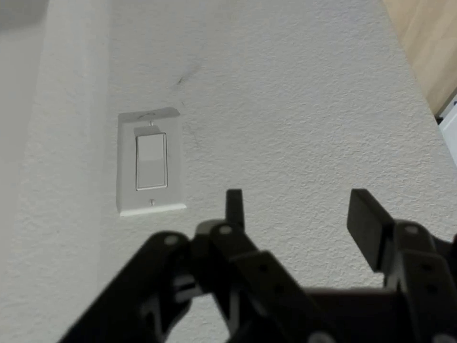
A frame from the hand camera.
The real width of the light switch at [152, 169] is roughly 3.2 cm.
